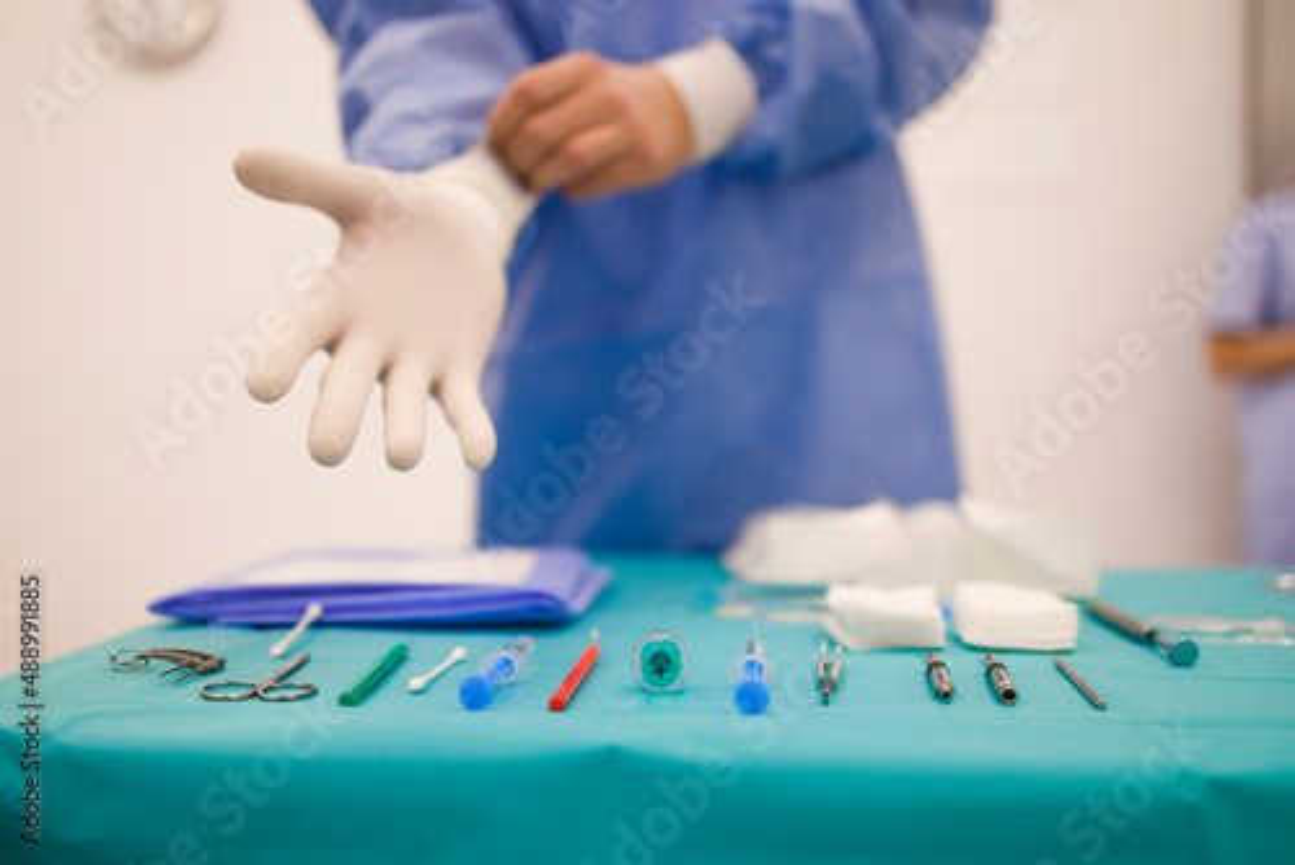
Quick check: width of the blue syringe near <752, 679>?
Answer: 1.9 cm
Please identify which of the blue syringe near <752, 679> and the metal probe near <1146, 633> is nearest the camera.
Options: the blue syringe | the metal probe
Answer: the blue syringe
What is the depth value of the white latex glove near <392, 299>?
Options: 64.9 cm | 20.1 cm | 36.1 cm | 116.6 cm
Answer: 64.9 cm
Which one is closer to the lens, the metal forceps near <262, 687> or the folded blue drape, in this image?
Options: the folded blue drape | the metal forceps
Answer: the metal forceps
